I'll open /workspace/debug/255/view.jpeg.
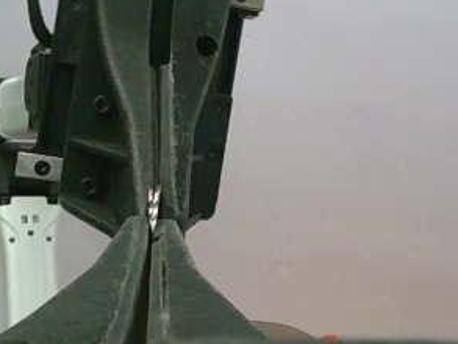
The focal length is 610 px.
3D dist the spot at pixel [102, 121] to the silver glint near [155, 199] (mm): 65
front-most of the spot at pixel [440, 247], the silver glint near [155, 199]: silver glint near [155, 199]
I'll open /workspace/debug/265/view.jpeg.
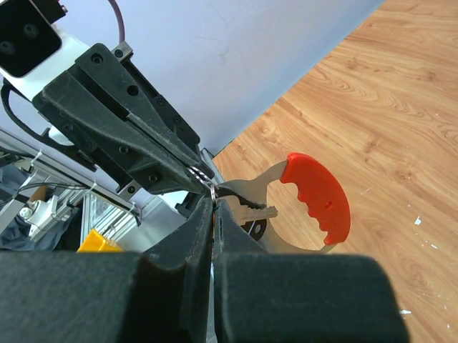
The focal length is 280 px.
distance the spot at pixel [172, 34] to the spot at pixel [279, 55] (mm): 303
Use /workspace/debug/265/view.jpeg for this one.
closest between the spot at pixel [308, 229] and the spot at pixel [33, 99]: spot at pixel [33, 99]
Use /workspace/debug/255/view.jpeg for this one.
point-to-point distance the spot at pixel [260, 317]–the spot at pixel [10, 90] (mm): 495
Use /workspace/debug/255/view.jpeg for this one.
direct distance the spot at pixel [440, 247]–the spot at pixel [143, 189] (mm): 772
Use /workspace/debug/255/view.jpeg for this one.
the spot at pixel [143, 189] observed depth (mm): 165
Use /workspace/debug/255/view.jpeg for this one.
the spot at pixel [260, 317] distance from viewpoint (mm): 868
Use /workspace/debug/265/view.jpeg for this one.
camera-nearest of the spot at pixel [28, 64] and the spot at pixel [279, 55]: spot at pixel [28, 64]
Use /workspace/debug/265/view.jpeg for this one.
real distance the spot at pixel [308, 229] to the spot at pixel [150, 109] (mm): 426
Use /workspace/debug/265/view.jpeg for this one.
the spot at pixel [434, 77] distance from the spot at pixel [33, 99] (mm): 647
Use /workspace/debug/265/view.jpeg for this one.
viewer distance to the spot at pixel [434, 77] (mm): 531
